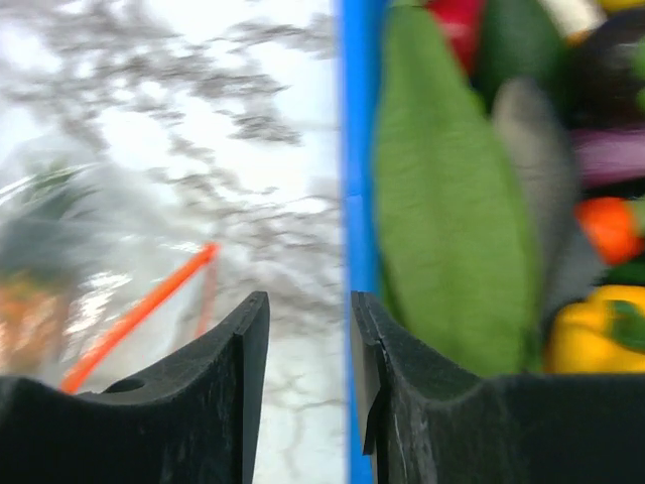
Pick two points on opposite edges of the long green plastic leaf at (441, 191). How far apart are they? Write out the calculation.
Actual size ≈ 6.9 cm
Endpoints: (376, 209), (514, 172)
Size in the image = √((514 − 376)² + (209 − 172)²) = 143 px
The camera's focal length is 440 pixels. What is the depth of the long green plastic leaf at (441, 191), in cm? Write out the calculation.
Depth = focal length × actual size ÷ size in the image = 440 × 6.9 ÷ 143 = 21.2 cm
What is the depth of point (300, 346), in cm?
36.9
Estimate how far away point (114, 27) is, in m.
0.444
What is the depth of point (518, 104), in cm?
24.7
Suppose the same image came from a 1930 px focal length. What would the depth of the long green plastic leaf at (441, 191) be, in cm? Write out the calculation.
Depth = focal length × actual size ÷ size in the image = 1930 × 6.9 ÷ 143 = 93.1 cm
